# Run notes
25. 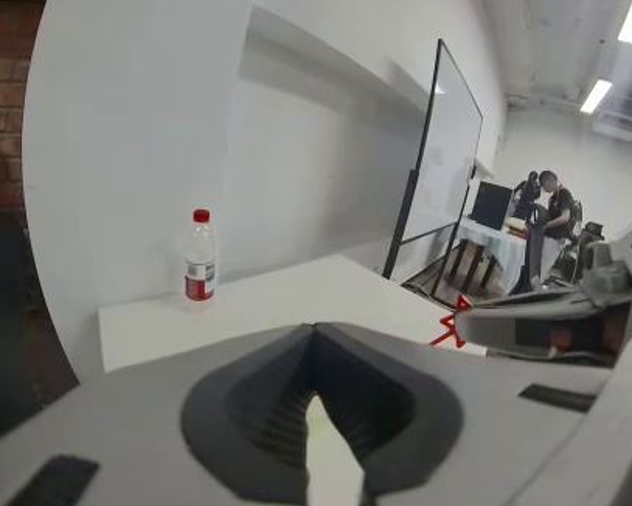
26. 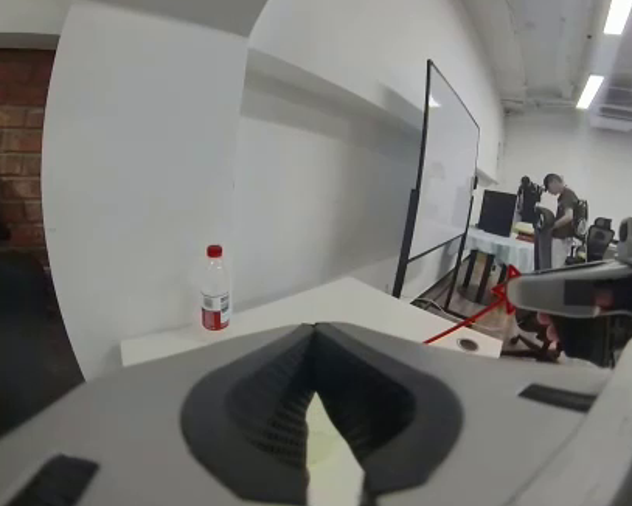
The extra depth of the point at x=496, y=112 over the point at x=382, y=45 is 163.5 centimeters.
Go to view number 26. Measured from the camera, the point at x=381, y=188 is 112.9 centimeters away.
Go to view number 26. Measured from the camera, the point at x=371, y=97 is 77.9 centimeters away.
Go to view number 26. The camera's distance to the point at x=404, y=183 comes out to 128.3 centimeters.
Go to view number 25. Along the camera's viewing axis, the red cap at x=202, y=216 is 40.2 centimeters out.
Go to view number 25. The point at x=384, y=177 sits 114.2 centimeters from the camera.
